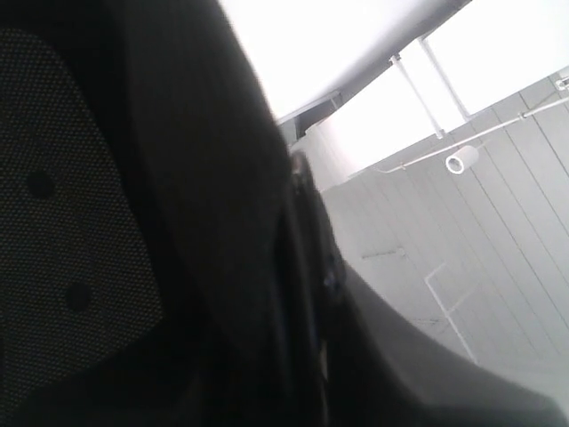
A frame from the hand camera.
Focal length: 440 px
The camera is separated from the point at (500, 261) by 378 cm.
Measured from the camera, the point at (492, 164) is 348 cm away.
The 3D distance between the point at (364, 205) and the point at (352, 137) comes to 167 cm.
